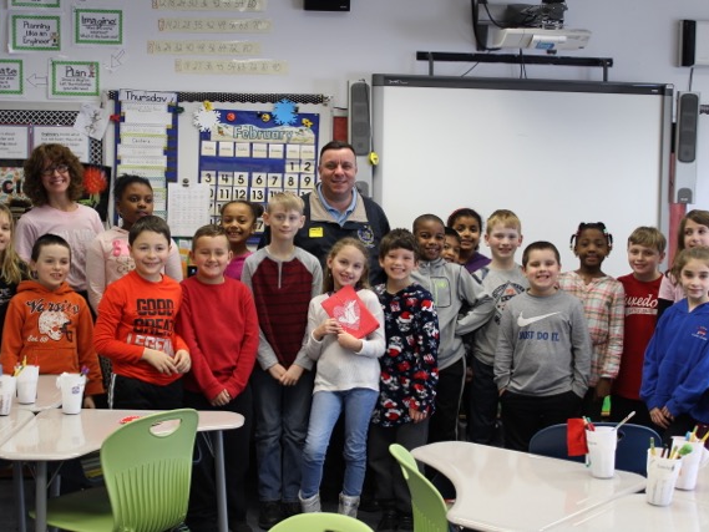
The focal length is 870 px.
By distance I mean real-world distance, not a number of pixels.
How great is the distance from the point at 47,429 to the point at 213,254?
3.42 feet

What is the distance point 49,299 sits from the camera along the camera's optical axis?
3.72m

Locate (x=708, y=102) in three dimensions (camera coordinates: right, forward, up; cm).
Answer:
(236, 582, 109)

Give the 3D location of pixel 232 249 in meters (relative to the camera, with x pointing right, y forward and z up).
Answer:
(-0.60, 4.22, 0.08)

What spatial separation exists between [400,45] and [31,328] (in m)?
2.97

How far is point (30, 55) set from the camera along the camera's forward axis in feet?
17.2

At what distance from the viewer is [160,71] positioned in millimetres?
5327

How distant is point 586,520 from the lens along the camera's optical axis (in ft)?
7.14

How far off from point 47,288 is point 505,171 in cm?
303

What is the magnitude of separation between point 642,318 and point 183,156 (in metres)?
2.87

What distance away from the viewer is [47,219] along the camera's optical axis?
164 inches

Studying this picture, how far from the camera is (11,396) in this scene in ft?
9.88

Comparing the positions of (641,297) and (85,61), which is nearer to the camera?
(641,297)

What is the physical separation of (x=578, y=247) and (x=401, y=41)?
6.68ft

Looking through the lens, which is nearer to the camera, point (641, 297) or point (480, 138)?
point (641, 297)

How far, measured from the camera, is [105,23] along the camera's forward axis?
5297 mm

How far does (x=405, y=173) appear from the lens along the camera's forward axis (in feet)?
17.9

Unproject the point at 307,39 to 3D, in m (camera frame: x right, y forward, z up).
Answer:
(-0.30, 5.41, 1.42)

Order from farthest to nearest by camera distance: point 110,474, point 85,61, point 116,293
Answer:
point 85,61 → point 116,293 → point 110,474

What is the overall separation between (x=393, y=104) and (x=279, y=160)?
0.79 metres

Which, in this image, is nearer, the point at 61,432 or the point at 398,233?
the point at 61,432

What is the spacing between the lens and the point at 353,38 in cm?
545

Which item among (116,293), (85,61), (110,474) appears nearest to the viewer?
(110,474)
